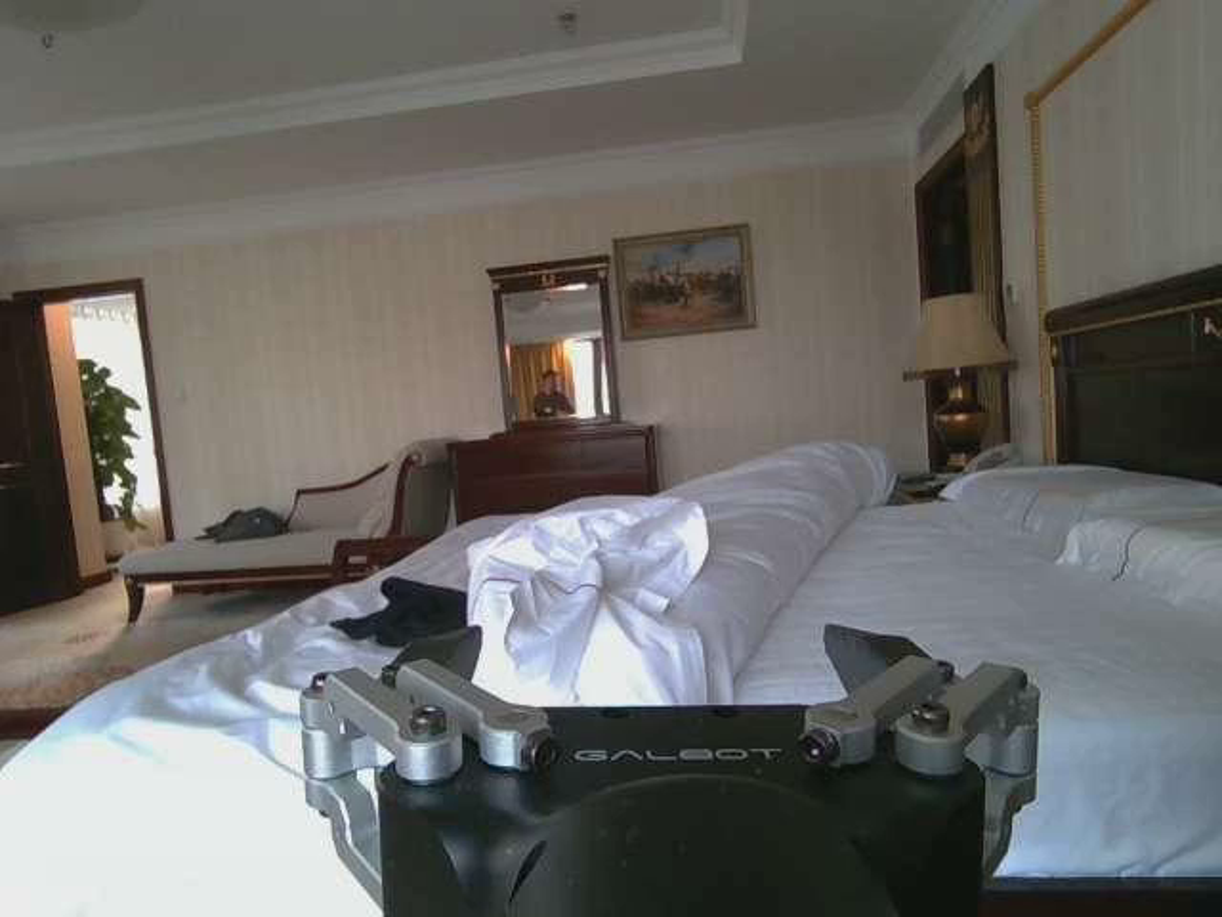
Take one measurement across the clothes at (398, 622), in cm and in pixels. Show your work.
True size ~ 12.3 cm
Opposite edges: (394, 649), (407, 579)
Apparent size = sqrt((407 - 394)**2 + (649 - 579)**2) = 71 px
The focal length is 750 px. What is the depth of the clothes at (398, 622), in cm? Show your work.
Distance = focal length * true size / apparent size = 750 * 12.3 / 71 = 129.9 cm
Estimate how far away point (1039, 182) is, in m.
2.706
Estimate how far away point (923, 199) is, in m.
4.066
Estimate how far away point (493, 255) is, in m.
4.547
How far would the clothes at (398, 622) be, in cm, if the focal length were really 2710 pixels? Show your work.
Distance = focal length * true size / apparent size = 2710 * 12.3 / 71 = 469.5 cm
